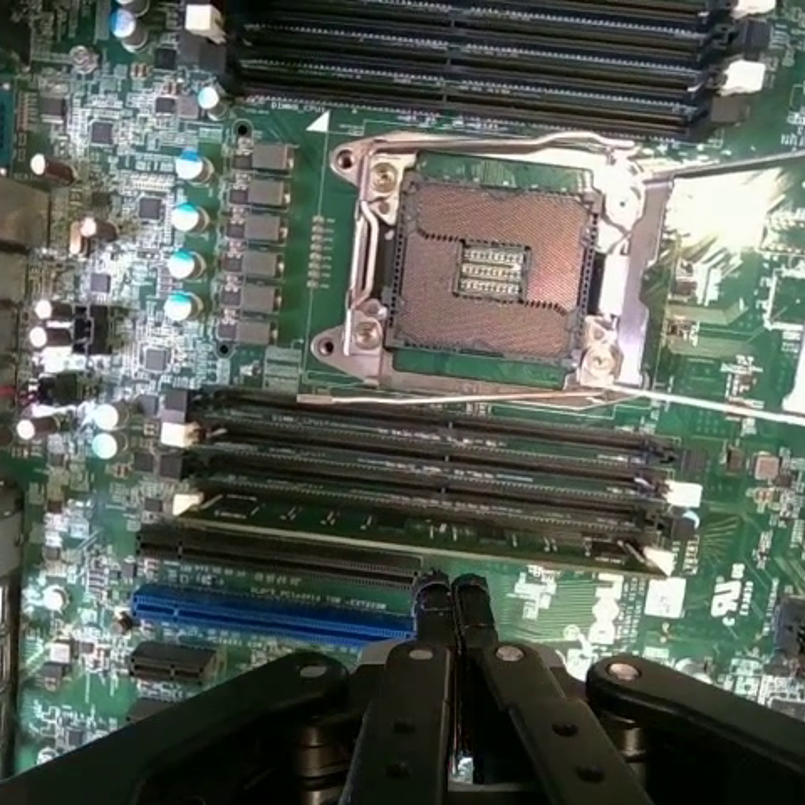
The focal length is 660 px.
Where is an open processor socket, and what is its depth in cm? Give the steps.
Location: (480, 277)
Endpoints: (478, 140), (478, 354)
Size in the image = 354 - 140 = 214 px
True size ≈ 6.3 cm
Depth = focal length * true size / size in the image = 660 * 6.3 / 214 = 19.4 cm
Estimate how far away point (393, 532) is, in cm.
19.6
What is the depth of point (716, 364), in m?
0.20
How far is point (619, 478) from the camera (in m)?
0.20
